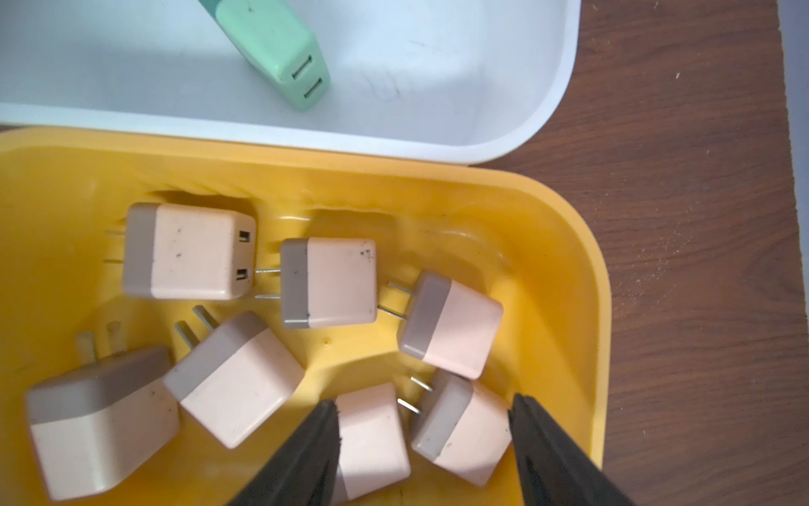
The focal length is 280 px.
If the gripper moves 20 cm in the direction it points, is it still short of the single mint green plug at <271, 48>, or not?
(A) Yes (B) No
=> (B)
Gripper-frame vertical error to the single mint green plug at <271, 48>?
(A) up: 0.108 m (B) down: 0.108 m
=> (A)
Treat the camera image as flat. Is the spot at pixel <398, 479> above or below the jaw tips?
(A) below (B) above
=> (A)
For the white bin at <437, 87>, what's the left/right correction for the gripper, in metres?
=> right: 0.011 m
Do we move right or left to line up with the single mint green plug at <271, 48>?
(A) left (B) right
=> (A)
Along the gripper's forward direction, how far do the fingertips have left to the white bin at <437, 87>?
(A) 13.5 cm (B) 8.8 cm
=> (A)
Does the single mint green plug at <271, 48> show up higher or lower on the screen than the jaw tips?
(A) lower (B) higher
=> (B)
